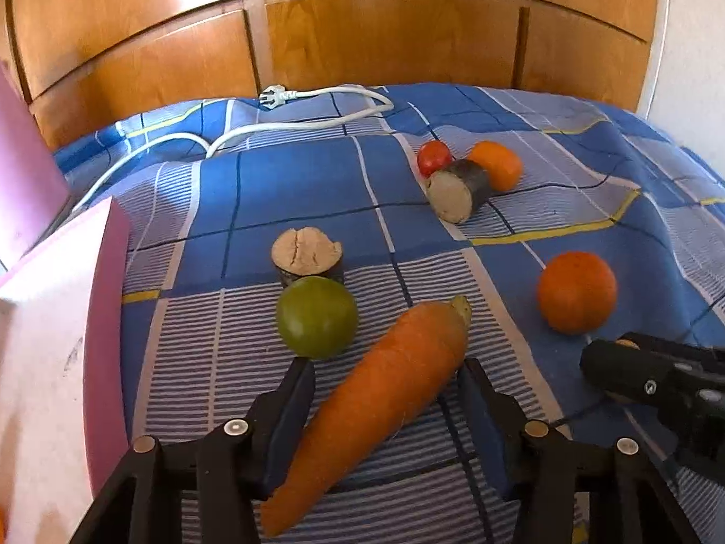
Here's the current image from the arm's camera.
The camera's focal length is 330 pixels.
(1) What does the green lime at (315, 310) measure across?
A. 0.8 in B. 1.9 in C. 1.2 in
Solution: C
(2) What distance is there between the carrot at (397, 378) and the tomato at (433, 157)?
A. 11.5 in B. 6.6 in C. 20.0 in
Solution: B
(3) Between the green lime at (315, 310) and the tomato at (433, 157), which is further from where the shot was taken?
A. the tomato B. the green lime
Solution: A
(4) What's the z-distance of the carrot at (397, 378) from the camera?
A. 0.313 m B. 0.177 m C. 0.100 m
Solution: C
